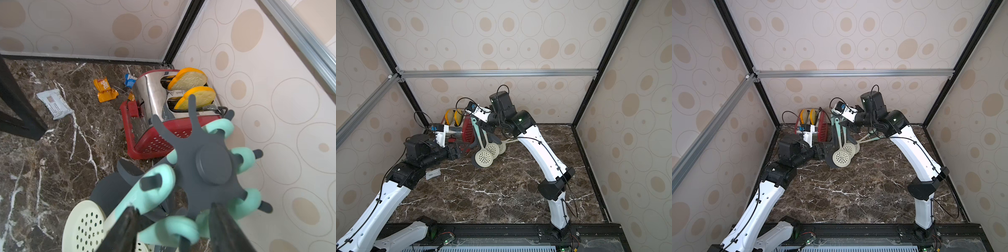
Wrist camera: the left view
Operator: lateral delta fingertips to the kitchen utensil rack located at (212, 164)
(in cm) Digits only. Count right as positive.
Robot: 2.4
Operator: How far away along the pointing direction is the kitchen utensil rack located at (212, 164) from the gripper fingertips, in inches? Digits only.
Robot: 1.0
